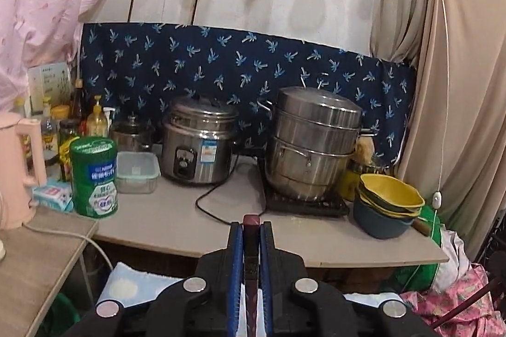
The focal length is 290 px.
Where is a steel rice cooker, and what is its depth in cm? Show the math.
Pixel: (198, 146)
Endpoints: (163, 137), (232, 146)
Size in the image = sqrt((232 - 163)^2 + (146 - 137)^2) = 70 px
Physical size ≈ 22.2 cm
Depth = focal length * physical size / size in the image = 290 * 22.2 / 70 = 92.0 cm
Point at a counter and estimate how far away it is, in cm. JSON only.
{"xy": [175, 220], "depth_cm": 71.7}
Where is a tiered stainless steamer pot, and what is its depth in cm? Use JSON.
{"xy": [312, 141], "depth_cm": 78.5}
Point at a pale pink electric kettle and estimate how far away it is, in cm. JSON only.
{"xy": [12, 168], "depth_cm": 44.5}
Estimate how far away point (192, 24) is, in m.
1.076
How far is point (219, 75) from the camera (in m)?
1.055
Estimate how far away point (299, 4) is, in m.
1.079
